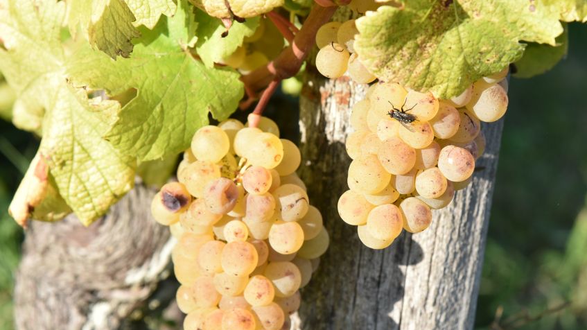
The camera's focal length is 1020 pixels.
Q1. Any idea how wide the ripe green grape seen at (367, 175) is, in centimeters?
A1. Close to 1.7 cm.

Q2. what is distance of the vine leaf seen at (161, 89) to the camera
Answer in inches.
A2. I'd say 17.6 in.

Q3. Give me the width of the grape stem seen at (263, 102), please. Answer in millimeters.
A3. It measures about 3 mm.

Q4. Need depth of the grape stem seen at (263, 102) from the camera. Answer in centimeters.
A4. Estimated at 45.8 cm.

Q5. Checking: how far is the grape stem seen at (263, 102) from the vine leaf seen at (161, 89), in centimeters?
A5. roughly 4.6 cm

